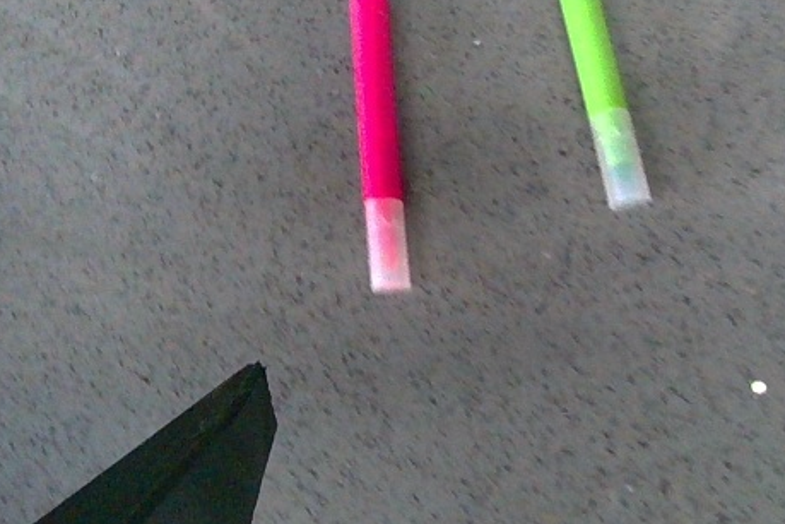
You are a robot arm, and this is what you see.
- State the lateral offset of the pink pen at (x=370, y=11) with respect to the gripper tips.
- Left 5.8cm
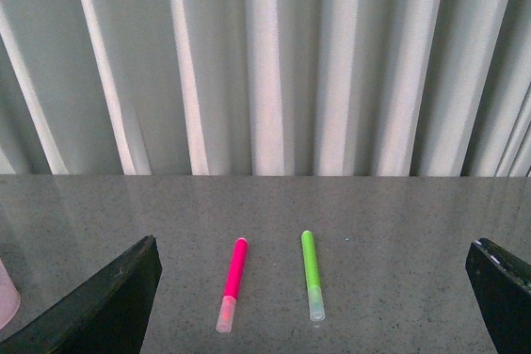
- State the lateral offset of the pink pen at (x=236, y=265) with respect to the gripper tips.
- Left 5.7cm
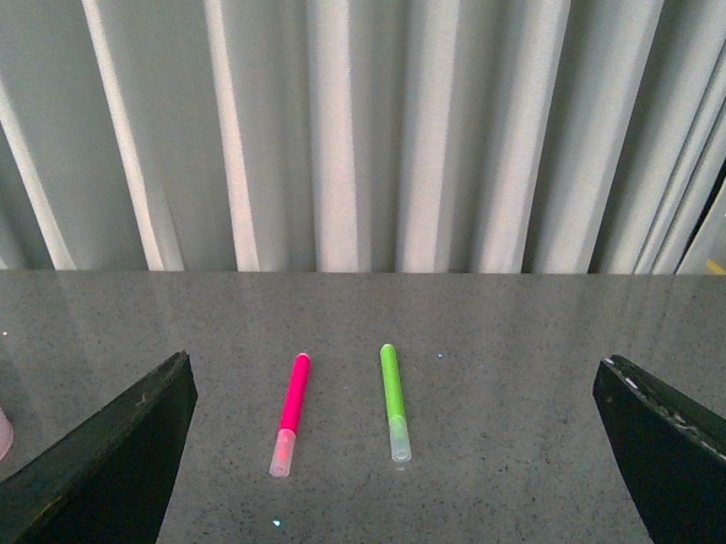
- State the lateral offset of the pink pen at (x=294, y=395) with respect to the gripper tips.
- Left 5.7cm
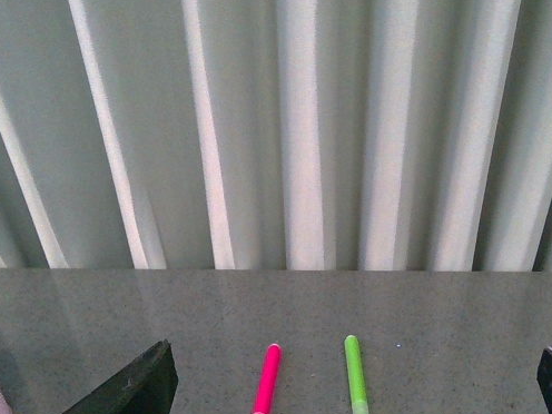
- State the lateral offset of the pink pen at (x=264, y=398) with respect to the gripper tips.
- Left 5.7cm
